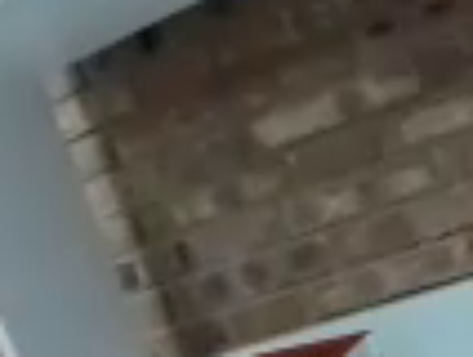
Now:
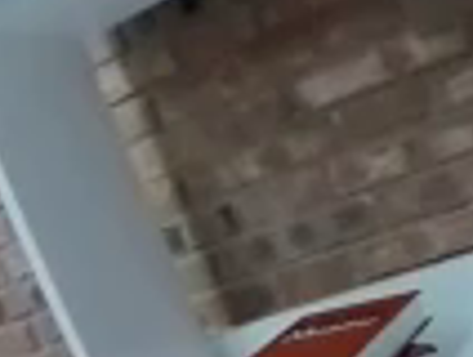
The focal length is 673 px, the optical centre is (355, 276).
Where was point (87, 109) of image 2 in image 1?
[44, 145]
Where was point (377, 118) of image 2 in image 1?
[331, 158]
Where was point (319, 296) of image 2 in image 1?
[270, 335]
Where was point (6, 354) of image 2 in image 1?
out of view
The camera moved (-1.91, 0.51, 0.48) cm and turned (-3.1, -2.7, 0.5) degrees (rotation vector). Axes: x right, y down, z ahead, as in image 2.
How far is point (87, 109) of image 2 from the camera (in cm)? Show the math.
Same point in image 1: (44, 145)
Lens distortion: too large to triangulate
Depth ≈ 79.2 cm
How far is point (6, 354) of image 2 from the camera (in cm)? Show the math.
Same point in image 1: out of view, so can't triangulate
Depth ≈ 109.3 cm
